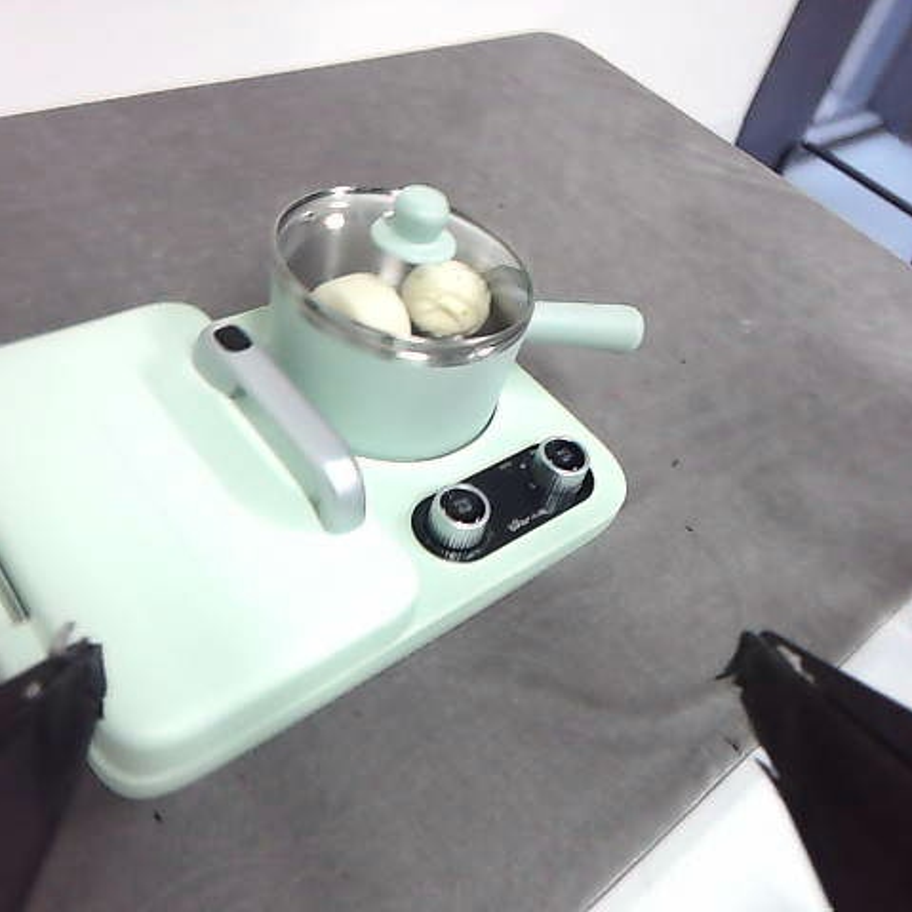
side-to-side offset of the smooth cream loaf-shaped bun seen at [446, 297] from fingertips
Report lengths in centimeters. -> right: 1.1 cm
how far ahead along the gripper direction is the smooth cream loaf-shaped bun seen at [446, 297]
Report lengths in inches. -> ~16.0 in
